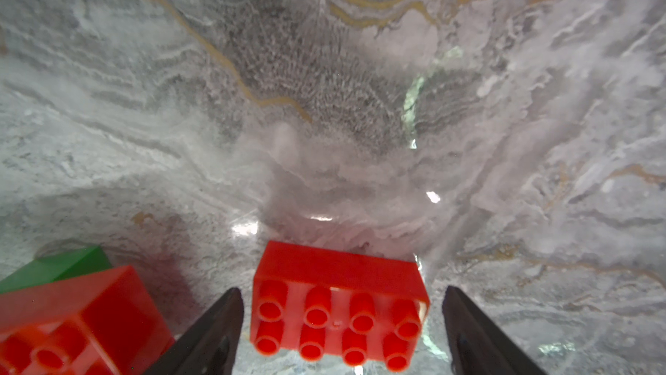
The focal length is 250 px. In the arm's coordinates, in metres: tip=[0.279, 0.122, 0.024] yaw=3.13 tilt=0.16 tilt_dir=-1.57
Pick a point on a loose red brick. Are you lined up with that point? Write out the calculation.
Loose red brick: at (339, 305)
Where the gripper would land: (342, 302)
Offset right in the picture ~ -0.001 m
Offset up in the picture ~ 0.005 m
Picture right, in the arm's axes = (cos(yaw), sin(yaw)) = (cos(3.13), sin(3.13)) = (-1.000, 0.012)
Picture up, in the arm's axes = (-sin(yaw), cos(yaw)) = (-0.012, -1.000)
Move = offset right * picture right + offset up * picture up = -0.001 * (-1.000, 0.012) + 0.005 * (-0.012, -1.000) = (0.001, -0.005) m
Goal = tip + move = (0.279, 0.122) + (0.001, -0.005) = (0.280, 0.117) m
Distance to move = sqrt(0.001**2 + (-0.005)**2) = 0.005 m
Lined up (within 0.02 m)? 0.005 < 0.02, so yes
